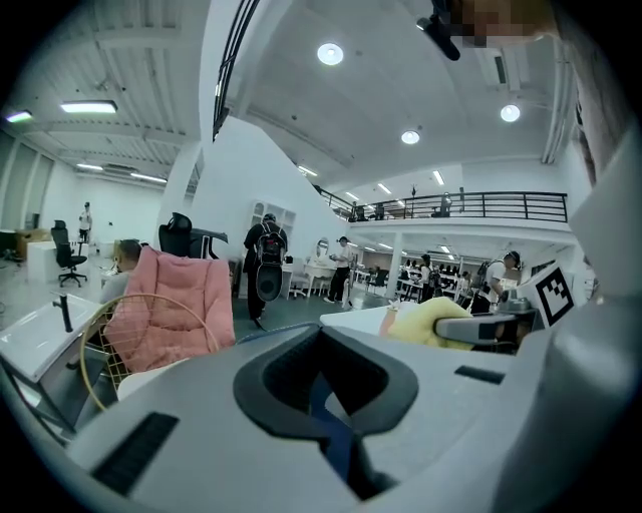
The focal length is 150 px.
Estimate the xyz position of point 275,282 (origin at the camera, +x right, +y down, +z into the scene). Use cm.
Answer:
(-54.6, 37.7, 183.0)

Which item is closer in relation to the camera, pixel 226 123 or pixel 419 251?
pixel 226 123

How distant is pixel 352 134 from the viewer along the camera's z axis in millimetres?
5193

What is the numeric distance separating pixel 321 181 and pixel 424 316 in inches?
387.80

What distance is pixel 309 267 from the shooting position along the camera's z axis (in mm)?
3792

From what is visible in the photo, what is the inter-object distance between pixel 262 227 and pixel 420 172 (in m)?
7.603

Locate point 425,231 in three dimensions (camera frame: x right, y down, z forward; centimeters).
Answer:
(360.4, -68.2, 443.1)

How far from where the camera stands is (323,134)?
18.135 ft

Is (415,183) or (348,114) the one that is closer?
(348,114)

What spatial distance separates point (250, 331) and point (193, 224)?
2.168m

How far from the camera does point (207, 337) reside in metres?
0.660

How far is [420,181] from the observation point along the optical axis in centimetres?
643.3

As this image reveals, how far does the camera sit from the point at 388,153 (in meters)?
5.590

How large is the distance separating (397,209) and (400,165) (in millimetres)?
2192

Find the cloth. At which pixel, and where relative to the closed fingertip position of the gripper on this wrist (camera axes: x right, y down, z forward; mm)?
(426, 319), offset (133, 34, 52)

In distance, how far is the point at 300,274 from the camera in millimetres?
3745

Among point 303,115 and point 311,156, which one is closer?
point 303,115

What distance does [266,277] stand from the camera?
5.789 feet
